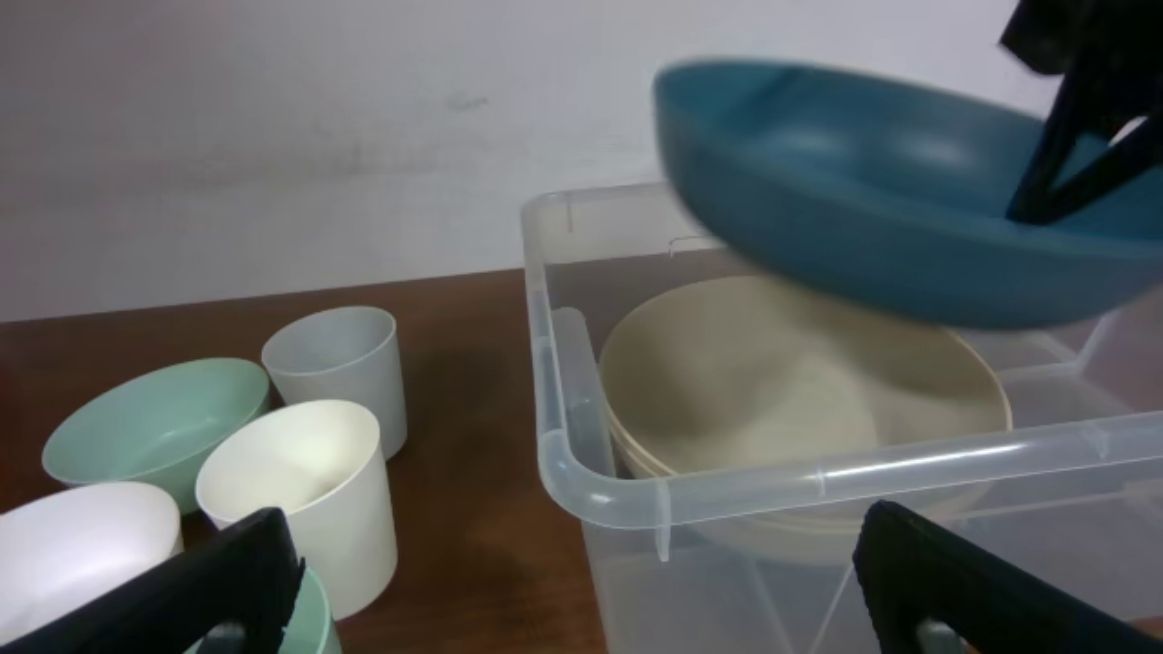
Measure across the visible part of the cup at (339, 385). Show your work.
True size ≈ 6.5 cm
Edges: (280, 392), (399, 379)
Apparent size = sqrt((399 - 280)^2 + (392 - 379)^2) = 120 px
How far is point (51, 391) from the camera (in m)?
0.475
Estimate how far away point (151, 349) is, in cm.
52.4
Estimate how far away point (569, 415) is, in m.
0.189
